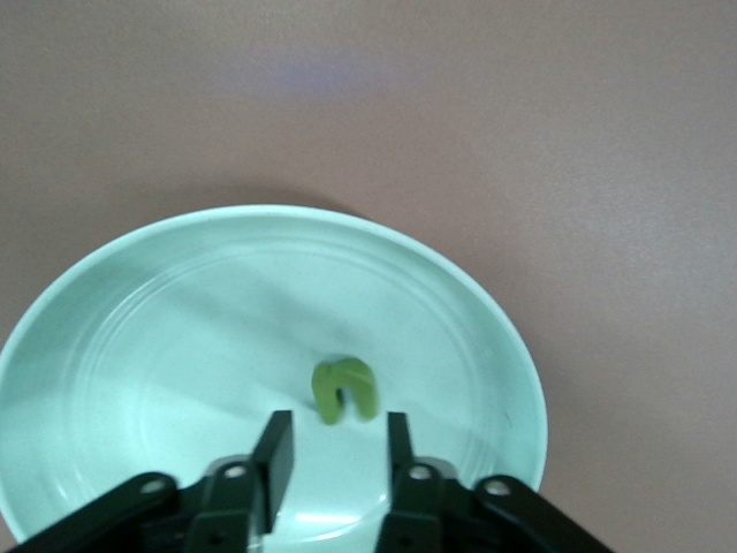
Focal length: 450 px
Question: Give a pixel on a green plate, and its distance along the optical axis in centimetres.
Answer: x=496, y=334, 15.4 cm

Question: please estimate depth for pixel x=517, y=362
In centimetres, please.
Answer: 15.4

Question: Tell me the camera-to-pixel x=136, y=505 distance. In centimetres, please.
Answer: 10.3

